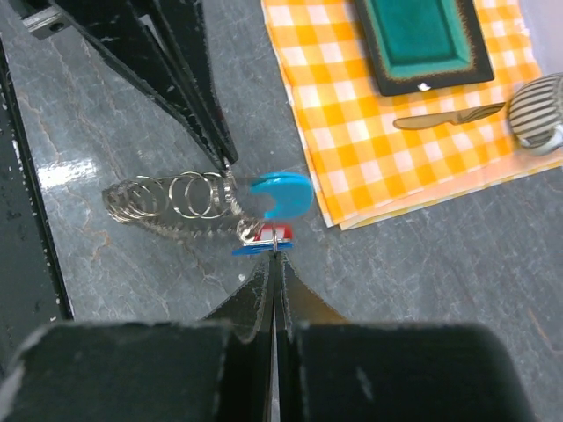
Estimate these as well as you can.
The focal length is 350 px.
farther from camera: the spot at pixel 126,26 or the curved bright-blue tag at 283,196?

the curved bright-blue tag at 283,196

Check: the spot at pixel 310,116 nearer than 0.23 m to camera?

nope

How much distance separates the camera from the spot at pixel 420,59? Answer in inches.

roughly 17.5 in

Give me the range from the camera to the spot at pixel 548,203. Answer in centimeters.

roughly 52.0 cm

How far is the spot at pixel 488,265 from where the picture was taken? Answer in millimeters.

roughly 461 mm

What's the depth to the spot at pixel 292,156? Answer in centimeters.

roughly 37.8 cm

